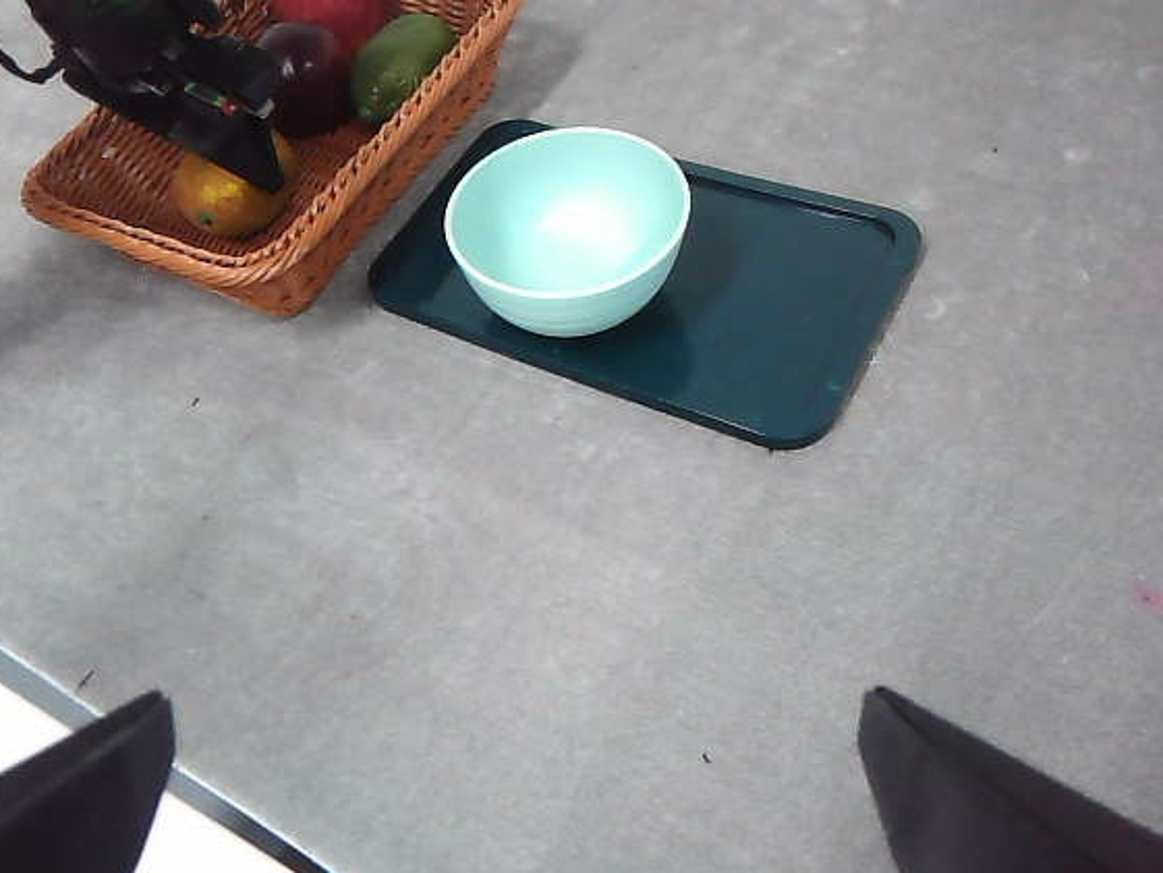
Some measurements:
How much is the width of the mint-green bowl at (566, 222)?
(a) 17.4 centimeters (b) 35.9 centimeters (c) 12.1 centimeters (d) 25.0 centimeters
c
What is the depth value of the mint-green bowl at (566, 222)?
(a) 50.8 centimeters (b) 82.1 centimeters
a
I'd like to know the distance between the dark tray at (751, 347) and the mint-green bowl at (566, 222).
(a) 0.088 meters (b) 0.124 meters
b
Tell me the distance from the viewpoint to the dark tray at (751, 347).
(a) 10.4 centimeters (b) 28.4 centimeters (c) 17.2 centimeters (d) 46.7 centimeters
d
